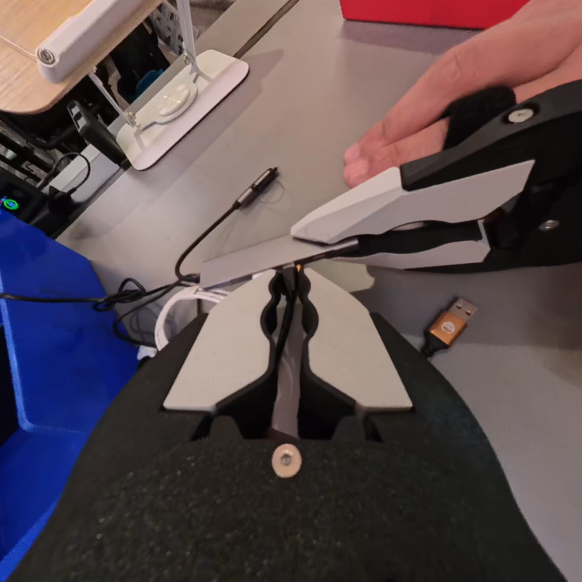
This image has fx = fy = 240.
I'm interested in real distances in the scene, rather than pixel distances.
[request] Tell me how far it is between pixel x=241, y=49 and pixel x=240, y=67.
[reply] 0.061 m
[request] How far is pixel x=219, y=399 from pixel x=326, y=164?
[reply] 0.239 m
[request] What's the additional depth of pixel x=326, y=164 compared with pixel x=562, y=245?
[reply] 0.129 m
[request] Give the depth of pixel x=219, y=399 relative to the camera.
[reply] 0.064 m
